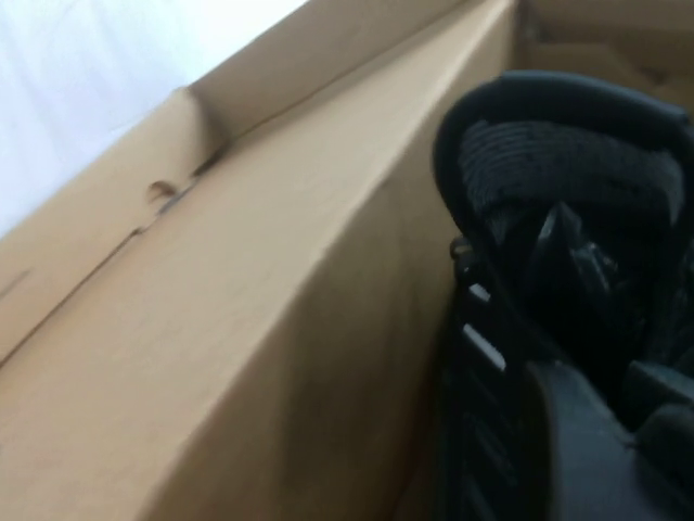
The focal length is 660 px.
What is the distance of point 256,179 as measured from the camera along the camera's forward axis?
277 mm

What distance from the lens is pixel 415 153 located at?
0.692ft

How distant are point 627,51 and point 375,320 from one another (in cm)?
15.5

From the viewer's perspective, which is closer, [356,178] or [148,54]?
[356,178]

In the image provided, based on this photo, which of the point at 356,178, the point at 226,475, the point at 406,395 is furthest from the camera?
the point at 406,395

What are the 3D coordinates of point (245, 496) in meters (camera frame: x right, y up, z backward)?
(-0.023, -0.051, -0.153)

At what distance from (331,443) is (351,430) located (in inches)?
0.47

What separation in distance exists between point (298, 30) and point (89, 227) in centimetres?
14.1

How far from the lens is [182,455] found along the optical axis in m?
0.135

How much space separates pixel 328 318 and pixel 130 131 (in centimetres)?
22.0

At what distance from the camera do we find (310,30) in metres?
0.323

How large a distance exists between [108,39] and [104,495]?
0.265m

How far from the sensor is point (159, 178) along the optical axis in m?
0.353

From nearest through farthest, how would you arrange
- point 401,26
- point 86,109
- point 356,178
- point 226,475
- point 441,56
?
point 226,475 → point 356,178 → point 441,56 → point 401,26 → point 86,109

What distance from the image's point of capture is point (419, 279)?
0.226 metres

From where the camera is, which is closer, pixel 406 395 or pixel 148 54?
pixel 406 395

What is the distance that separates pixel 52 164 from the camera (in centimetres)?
31.6

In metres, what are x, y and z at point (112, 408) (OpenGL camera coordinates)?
(-0.059, -0.034, -0.169)

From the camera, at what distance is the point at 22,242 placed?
0.300 meters

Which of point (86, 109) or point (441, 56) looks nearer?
point (441, 56)

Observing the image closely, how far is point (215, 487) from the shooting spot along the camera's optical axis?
14.3 centimetres

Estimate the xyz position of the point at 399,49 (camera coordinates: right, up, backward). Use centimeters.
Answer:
(2.5, 10.1, -29.5)

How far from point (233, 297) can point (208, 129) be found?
0.224 metres
